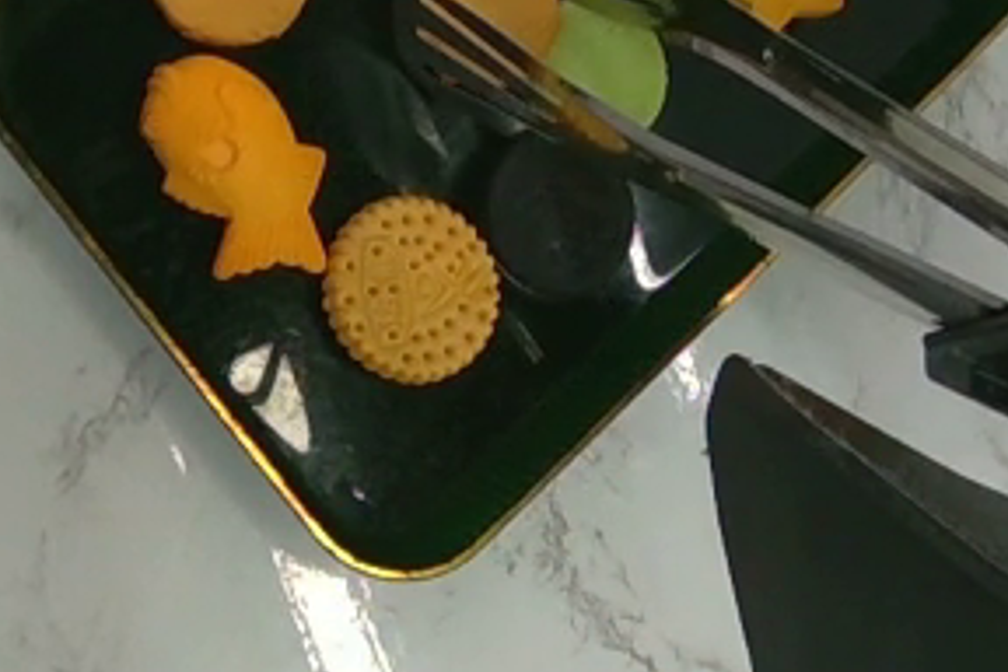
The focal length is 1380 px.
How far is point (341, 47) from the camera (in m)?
0.37
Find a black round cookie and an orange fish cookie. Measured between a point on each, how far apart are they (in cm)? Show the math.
Black round cookie: pixel (561, 211), depth ≈ 37.0 cm
Orange fish cookie: pixel (218, 131), depth ≈ 33.7 cm
Difference in the image plane ≈ 9.2 cm
Depth difference = 37.0 - 33.7 = 3.3 cm
Straight-line distance = sqrt(difference in the image plane^2 + depth difference^2) = sqrt(9.2^2 + 3.3^2) = 9.8 cm
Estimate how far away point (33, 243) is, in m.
0.34
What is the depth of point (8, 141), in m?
0.32
